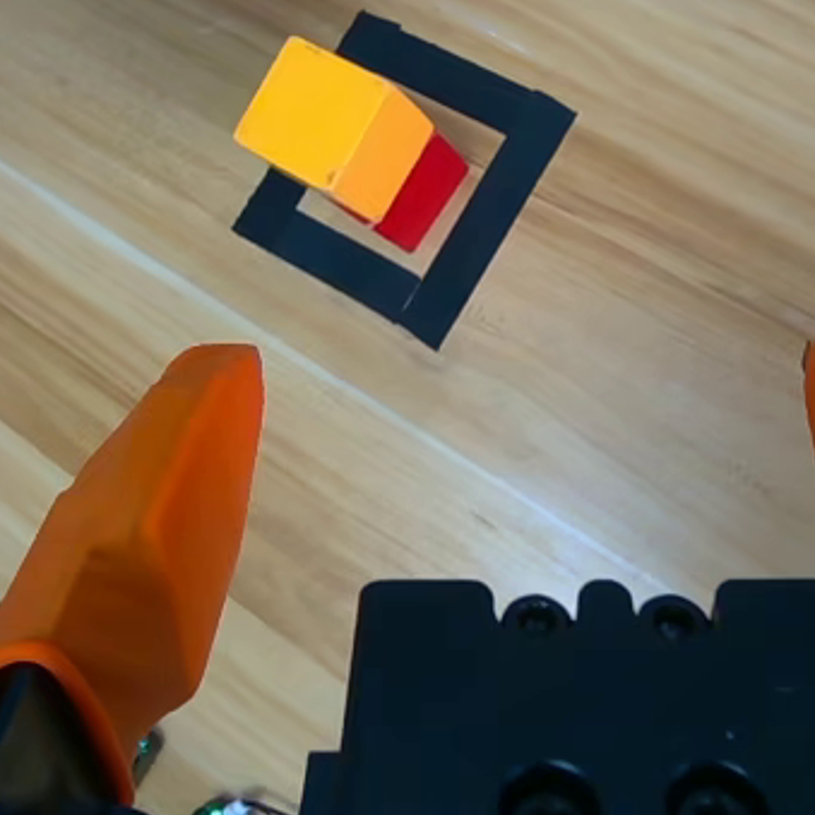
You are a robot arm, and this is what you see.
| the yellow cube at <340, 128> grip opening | 4 cm. |
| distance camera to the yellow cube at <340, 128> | 28 cm. |
